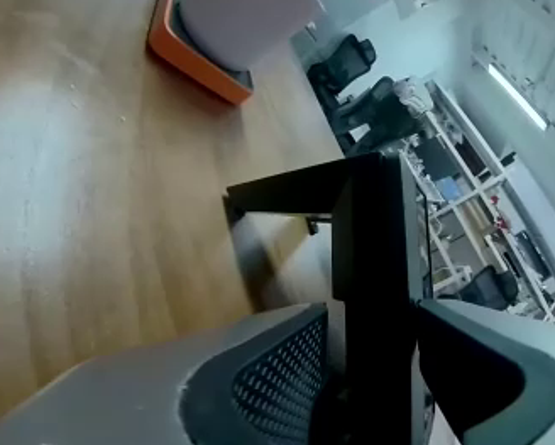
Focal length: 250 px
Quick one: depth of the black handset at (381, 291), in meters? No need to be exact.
0.09 meters

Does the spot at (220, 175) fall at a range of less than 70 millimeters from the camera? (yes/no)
no

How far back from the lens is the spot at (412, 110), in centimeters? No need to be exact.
140 centimeters

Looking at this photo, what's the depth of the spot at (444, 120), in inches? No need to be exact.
111 inches

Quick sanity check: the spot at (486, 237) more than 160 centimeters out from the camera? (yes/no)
yes

